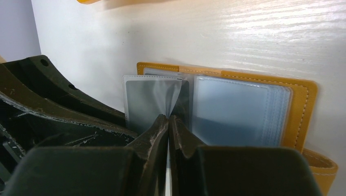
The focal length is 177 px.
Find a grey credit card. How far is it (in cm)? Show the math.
Position in the image: (143, 98)
Edges: (123, 104), (174, 104)
Size in pixels = 174 - 123 = 51 px
True size ~ 4.6 cm
Distance from the camera = focal length * true size / size in pixels = 177 * 4.6 / 51 = 16.0 cm
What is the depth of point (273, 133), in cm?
11.6
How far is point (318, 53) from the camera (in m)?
0.095
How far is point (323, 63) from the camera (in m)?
0.095
